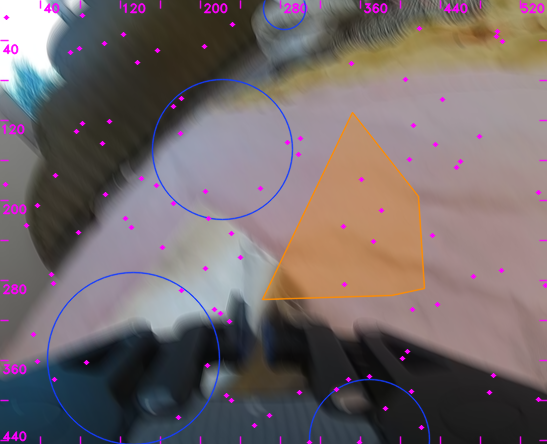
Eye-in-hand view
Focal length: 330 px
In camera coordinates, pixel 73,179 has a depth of 126.9 cm.
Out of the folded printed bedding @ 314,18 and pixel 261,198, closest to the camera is pixel 261,198.
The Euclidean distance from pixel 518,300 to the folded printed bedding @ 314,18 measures 69.5 cm.
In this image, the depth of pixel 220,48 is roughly 144.8 cm.
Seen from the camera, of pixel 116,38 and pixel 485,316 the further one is pixel 116,38.
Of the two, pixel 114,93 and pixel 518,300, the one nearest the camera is pixel 518,300.
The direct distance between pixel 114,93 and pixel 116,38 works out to 27.6 cm.
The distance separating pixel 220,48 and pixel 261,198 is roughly 147.3 cm.
